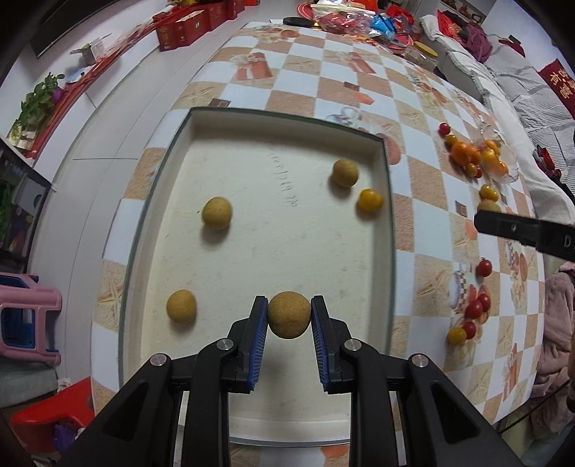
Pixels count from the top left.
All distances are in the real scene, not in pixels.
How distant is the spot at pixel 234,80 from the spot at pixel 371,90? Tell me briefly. approx 213 millimetres
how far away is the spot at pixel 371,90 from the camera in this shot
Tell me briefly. Maybe 277 millimetres.
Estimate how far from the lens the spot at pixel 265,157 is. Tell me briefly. Depth: 211 millimetres.
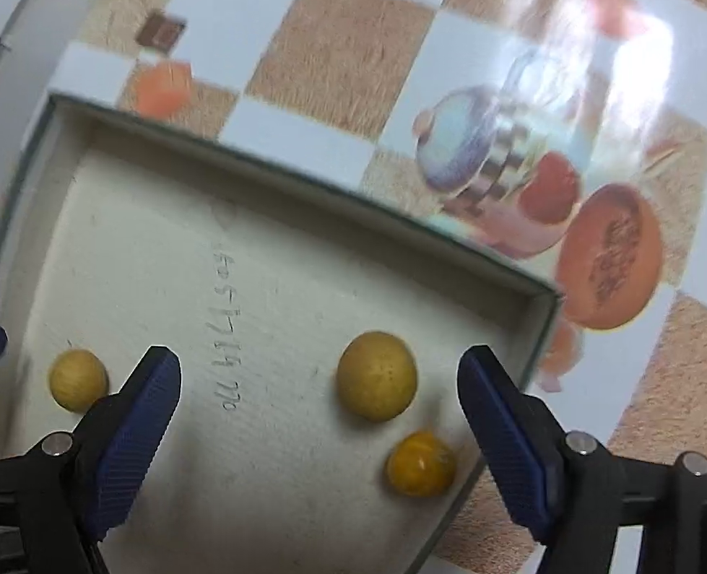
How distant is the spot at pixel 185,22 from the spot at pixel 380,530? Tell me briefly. approx 234 millimetres
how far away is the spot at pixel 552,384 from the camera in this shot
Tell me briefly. Maybe 144 millimetres.
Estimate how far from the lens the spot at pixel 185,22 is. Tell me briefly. Depth: 170 millimetres.
